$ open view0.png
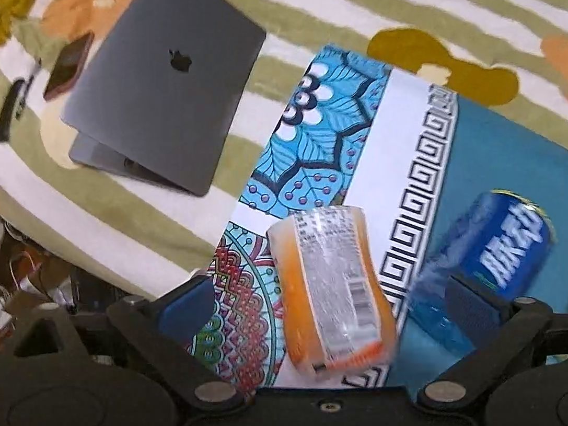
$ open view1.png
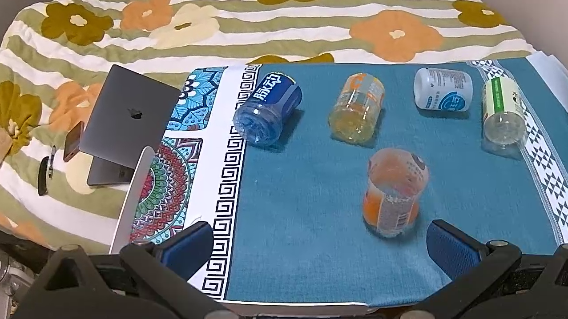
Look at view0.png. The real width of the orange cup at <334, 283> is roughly 5.0 cm.
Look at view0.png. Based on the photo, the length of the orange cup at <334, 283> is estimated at 8.4 cm.
